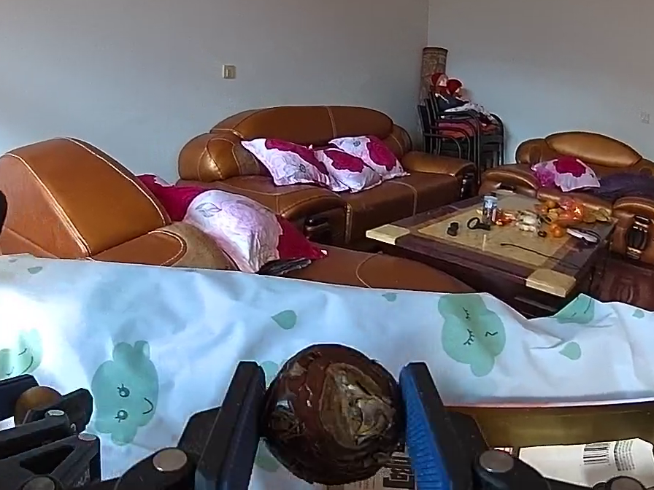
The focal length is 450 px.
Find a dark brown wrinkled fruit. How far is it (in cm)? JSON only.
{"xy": [333, 420], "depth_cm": 10.6}
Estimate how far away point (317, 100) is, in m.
3.345
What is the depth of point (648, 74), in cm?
306.7
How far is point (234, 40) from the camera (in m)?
2.640
